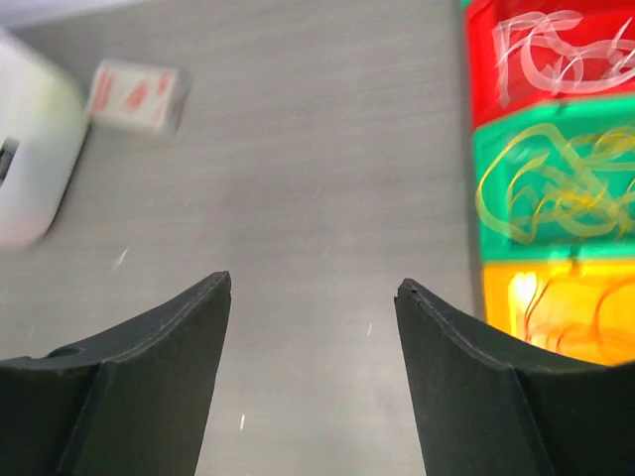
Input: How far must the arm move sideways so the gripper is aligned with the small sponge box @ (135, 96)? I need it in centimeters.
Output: Left 21.1 centimeters
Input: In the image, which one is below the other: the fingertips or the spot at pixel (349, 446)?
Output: The spot at pixel (349, 446)
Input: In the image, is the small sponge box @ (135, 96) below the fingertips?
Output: No
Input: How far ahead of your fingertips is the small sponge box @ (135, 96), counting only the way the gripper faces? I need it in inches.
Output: Roughly 12.9 inches
